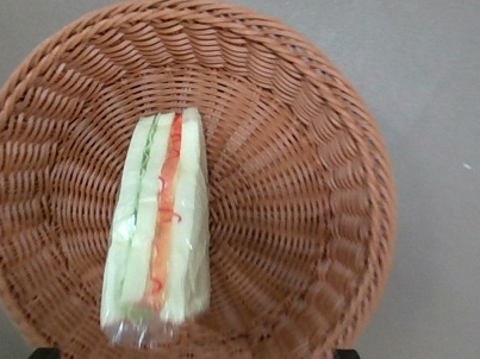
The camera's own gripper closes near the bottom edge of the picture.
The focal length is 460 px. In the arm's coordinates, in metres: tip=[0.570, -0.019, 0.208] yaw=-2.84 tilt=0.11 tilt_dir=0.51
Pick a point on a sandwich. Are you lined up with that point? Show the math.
Sandwich: pixel (160, 228)
Where the gripper would land: (245, 230)
Error right in the picture ≈ -0.042 m
Error up in the picture ≈ 0.020 m
Picture right, in the arm's axes = (cos(yaw), sin(yaw)) = (cos(-2.84), sin(-2.84)) = (-0.955, -0.297)
Picture up, in the arm's axes = (-sin(yaw), cos(yaw)) = (0.297, -0.955)
Move = error right × picture right + error up × picture up = -0.042 × (-0.955, -0.297) + 0.020 × (0.297, -0.955) = (0.046, -0.007) m
Goal = tip + move = (0.570, -0.019) + (0.046, -0.007) = (0.616, -0.026) m
Distance to move = √(0.046² + (-0.007)²) = 0.047 m
Lined up (within 0.02 m)? 0.047 ≥ 0.02, so no
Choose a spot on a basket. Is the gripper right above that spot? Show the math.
Basket: pixel (328, 143)
Where the gripper would land: (245, 230)
Error right in the picture ≈ 0.059 m
Error up in the picture ≈ 0.065 m
Picture right, in the arm's axes = (cos(yaw), sin(yaw)) = (cos(-2.84), sin(-2.84)) = (-0.955, -0.297)
Picture up, in the arm's axes = (-sin(yaw), cos(yaw)) = (0.297, -0.955)
Move = error right × picture right + error up × picture up = 0.059 × (-0.955, -0.297) + 0.065 × (0.297, -0.955) = (-0.037, -0.080) m
Goal = tip + move = (0.570, -0.019) + (-0.037, -0.080) = (0.533, -0.099) m
Distance to move = √((-0.037)² + (-0.080)²) = 0.088 m
Lined up (within 0.02 m)? 0.088 ≥ 0.02, so no
